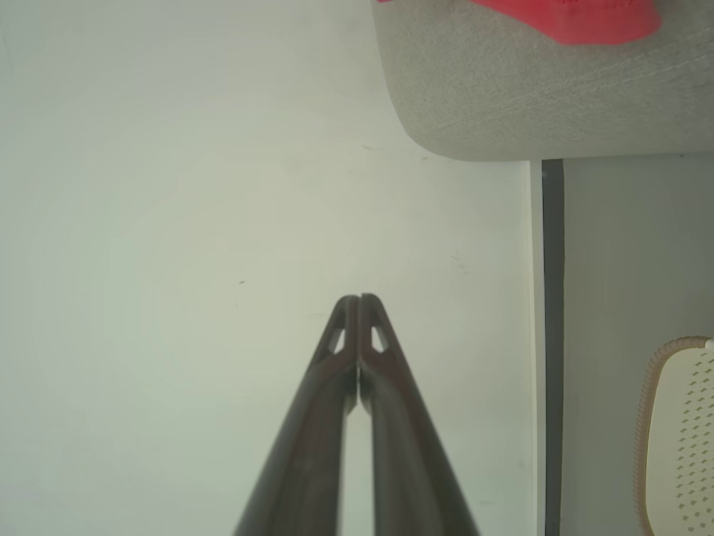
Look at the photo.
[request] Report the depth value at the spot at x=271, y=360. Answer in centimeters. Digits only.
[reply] 65.0
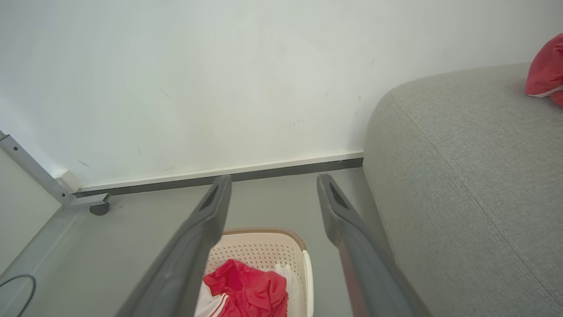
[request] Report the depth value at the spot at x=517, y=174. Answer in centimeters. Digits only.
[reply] 22.0
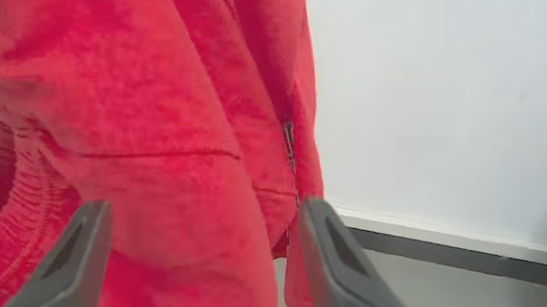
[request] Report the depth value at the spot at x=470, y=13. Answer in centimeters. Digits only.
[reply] 54.9
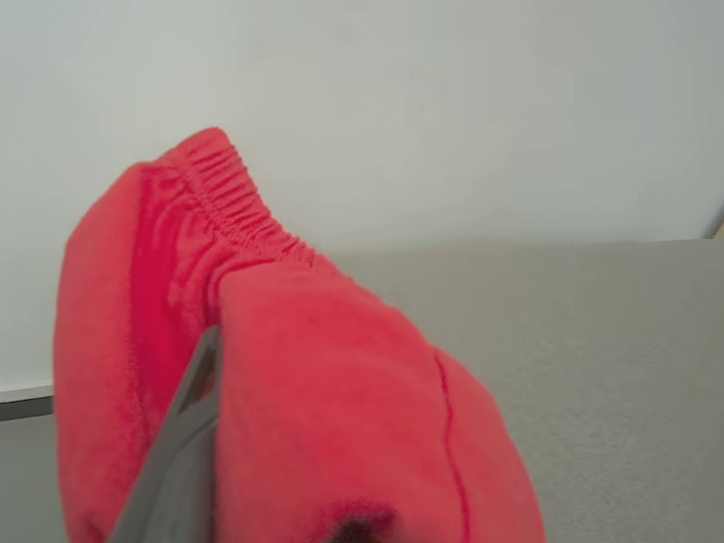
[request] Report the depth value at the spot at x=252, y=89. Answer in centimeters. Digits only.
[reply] 55.7
